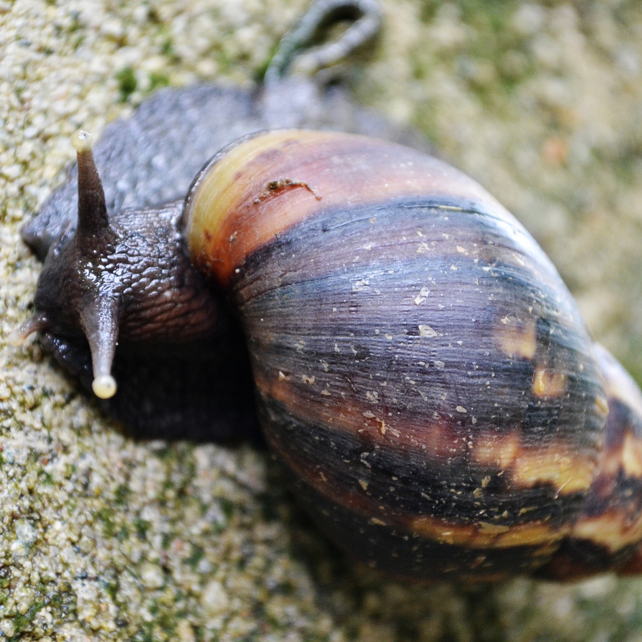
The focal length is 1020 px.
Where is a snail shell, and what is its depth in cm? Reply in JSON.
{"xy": [429, 366], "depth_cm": 11.1}
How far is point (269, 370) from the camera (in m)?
0.118
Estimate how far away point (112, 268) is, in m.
0.121
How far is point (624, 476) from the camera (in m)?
0.128
